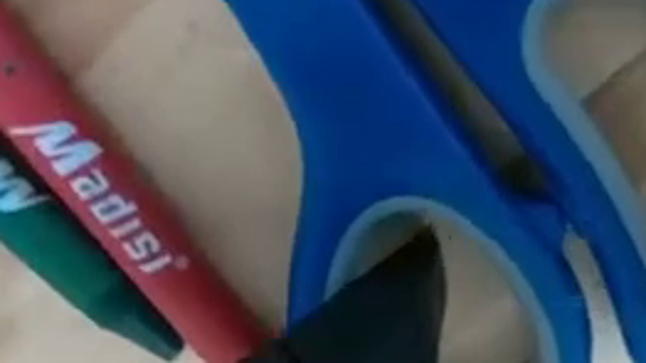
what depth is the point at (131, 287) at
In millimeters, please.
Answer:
~101 mm.
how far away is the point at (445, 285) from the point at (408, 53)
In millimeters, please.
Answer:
~31 mm.
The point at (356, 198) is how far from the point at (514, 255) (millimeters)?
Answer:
~19 mm.
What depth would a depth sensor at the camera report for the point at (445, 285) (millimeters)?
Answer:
~100 mm.
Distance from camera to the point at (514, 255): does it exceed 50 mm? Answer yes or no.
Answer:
Yes.
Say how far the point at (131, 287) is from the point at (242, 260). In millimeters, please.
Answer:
~13 mm.
